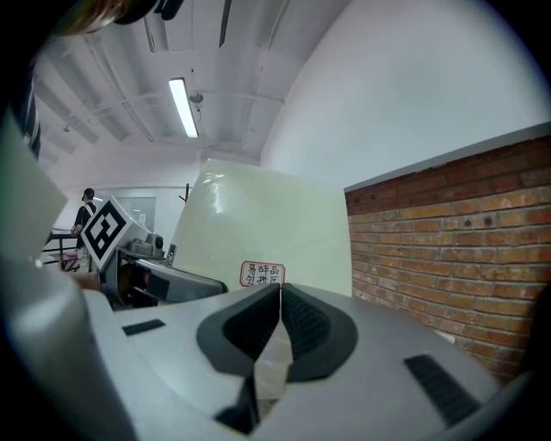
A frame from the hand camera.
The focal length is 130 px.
From the lens, pixel <170, 217> is about 2.44 m away.
The Euclidean distance from pixel <332, 110> to pixel <170, 217> measures 3.43 m.
Pixel <232, 102> is at a depth of 1.67 m.
A string stretched from pixel <346, 153> to pixel <232, 102> would measure 2.21 m.
A string stretched from pixel <322, 103> to pixel <211, 149> would measure 3.08 m.
